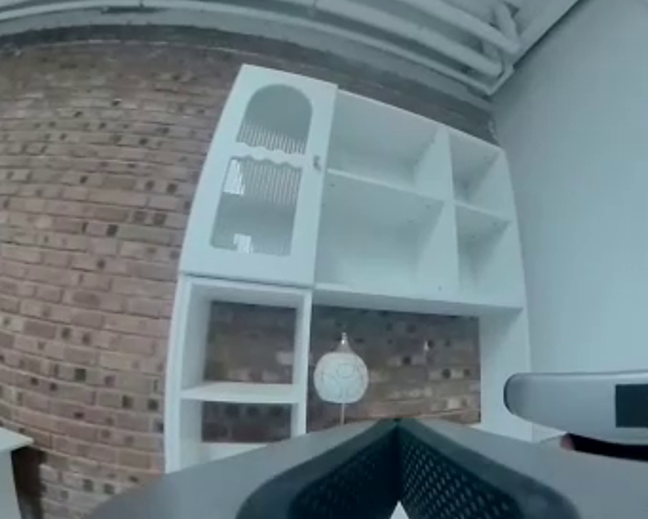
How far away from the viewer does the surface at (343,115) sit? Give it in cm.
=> 94 centimeters
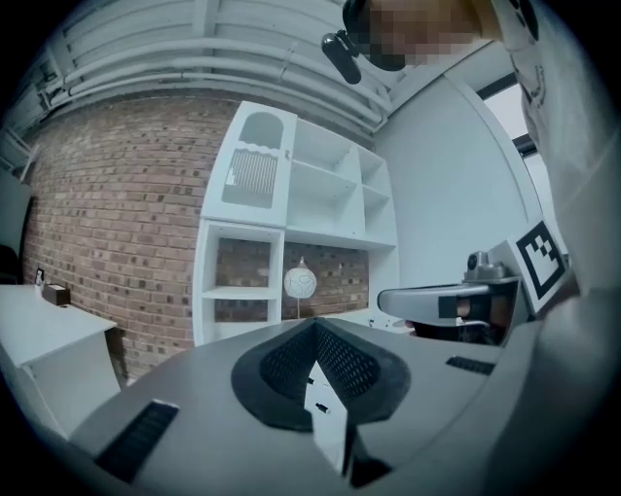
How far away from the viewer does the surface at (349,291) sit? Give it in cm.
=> 101 centimeters
